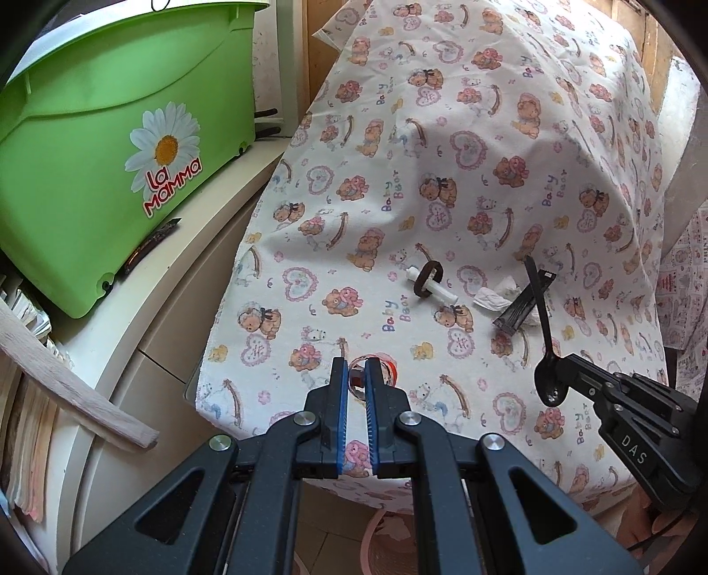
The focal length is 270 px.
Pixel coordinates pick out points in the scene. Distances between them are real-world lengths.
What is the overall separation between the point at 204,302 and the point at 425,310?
10.11 inches

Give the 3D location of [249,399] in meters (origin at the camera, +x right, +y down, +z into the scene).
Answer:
(-0.075, 0.076, 0.179)

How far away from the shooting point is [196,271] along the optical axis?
0.278 meters

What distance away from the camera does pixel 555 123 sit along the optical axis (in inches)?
5.92

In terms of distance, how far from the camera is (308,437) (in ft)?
0.237

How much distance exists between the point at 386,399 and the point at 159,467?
35.9cm

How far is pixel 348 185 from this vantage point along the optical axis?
0.261m

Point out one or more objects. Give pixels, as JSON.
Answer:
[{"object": "small red ring", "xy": [394, 372]}]

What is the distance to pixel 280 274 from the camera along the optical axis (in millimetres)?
242

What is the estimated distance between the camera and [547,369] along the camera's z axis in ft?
0.499

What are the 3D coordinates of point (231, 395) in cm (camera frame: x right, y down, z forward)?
(-9.0, 7.5, 18.0)

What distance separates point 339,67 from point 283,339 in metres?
0.311

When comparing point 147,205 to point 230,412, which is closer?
point 230,412

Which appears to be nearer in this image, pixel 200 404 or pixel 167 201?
pixel 200 404

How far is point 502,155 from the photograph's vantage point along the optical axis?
0.185 meters

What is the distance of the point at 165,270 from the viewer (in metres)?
0.228

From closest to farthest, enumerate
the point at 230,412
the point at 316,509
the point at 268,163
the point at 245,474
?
the point at 245,474
the point at 230,412
the point at 268,163
the point at 316,509

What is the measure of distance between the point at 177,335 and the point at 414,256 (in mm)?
275
